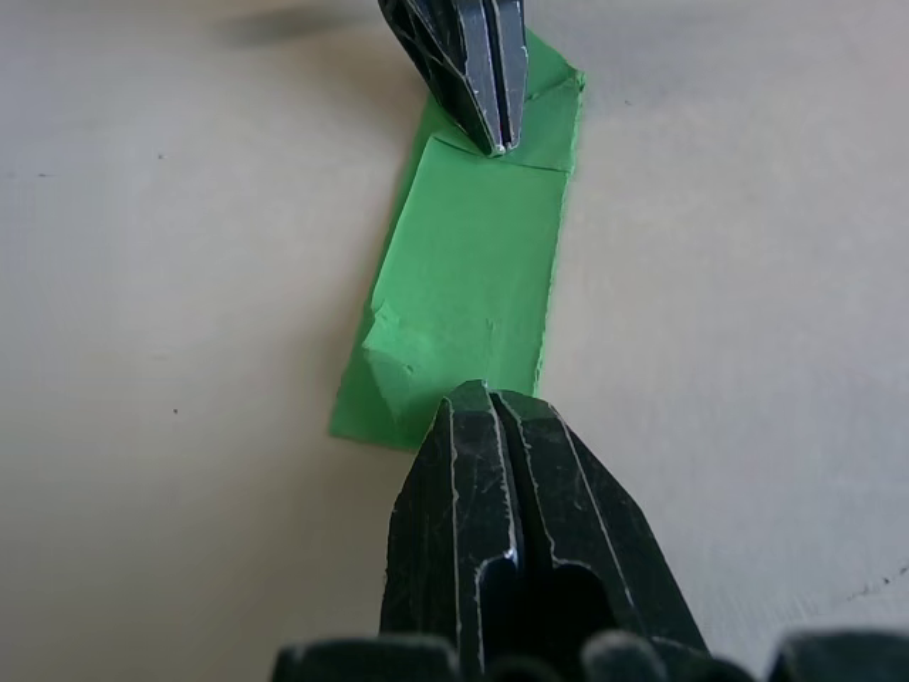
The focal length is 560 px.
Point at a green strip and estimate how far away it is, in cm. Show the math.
Pixel: (459, 299)
Edge pixels: (393, 222), (553, 271)
Span in the image = √((553 - 393)² + (271 - 222)²) = 167 px
Actual span ≈ 3.9 cm
Depth = focal length · actual span / span in the image = 560 · 3.9 / 167 = 13.1 cm
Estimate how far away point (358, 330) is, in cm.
11.8
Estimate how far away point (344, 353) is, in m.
0.115
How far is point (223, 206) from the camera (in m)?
0.133
